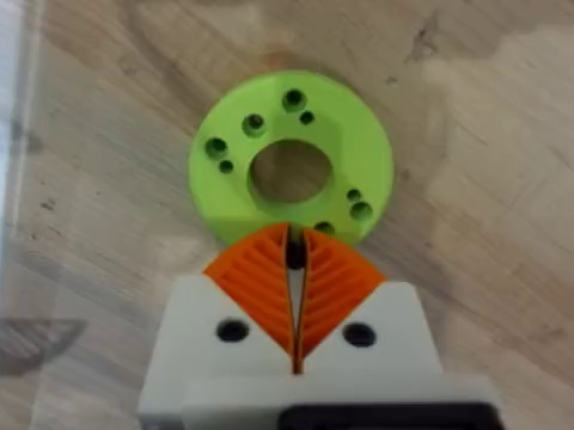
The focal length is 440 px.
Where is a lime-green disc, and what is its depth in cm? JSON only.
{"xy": [292, 105], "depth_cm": 20.1}
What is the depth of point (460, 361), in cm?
25.7
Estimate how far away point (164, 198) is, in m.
0.218
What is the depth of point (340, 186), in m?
0.208
